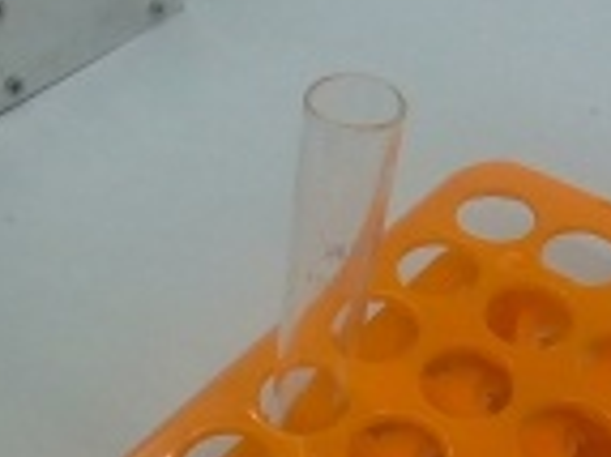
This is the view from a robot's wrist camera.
Input: Find the distance between the point at (484, 155) and the camera. Round it. Spell it out.
Output: Twelve inches.
Input: What's the depth of the point at (596, 138) in this frame? Round it. Spell it out.
Output: Twelve inches.
Input: From where this photo was taken, how far away is the point at (164, 19)? Round it. Spell it out.
Output: Fifteen inches.
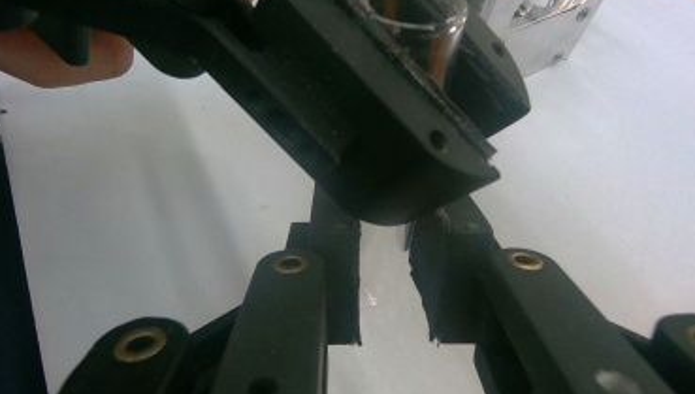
Input: Find the distance between the point at (74, 144) and the camera. Round it. Spell it out.
Output: Nine inches.
Input: What's the depth of the point at (690, 16) in this frame? Round it. Spell it out.
Output: Twelve inches.
Input: From where this photo was taken, how far away is the point at (616, 257)? Round it. Spell it out.
Output: Eight inches.
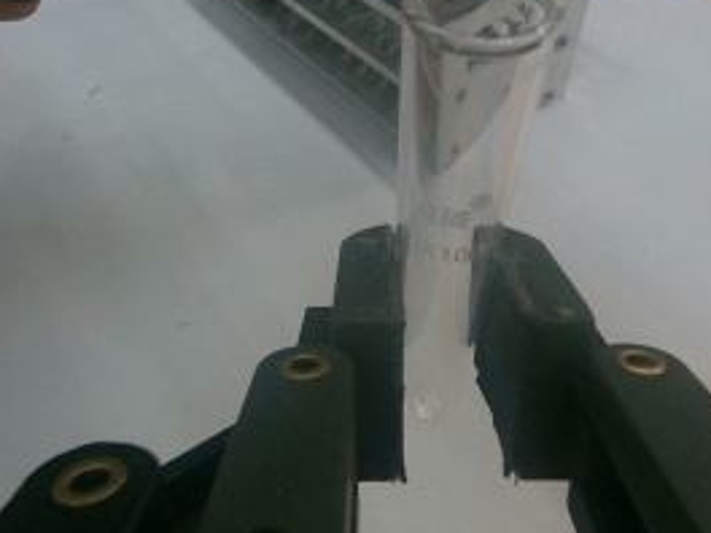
Input: Find the distance between the point at (254, 92) and the camera. Round it. Spell it out.
Output: Thirteen inches.
Input: What's the depth of the point at (127, 6) in this frame? Round it. Spell it out.
Output: Sixteen inches.
Input: From where this photo was taken, how far away is the point at (249, 351)? Round it. Spell it out.
Output: Nine inches.
